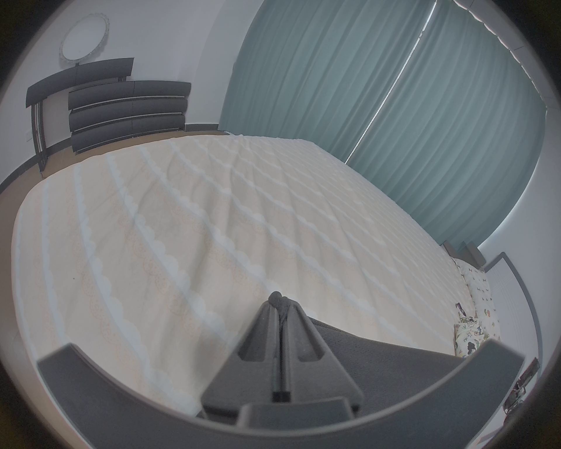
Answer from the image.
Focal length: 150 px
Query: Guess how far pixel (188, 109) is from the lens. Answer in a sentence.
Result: The depth is 129.3 cm.
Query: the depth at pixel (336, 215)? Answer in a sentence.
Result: The depth is 36.7 cm.
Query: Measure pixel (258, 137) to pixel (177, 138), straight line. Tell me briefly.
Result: Close to 36.4 cm.
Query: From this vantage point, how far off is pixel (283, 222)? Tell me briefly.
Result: Depth: 27.1 cm.
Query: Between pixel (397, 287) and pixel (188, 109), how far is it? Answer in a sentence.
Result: It's about 218.8 cm.
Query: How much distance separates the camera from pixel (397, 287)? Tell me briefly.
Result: Close to 27.6 cm.
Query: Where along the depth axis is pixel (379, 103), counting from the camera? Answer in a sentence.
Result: The depth is 89.1 cm.
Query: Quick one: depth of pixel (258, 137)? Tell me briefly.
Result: Estimated at 60.9 cm.
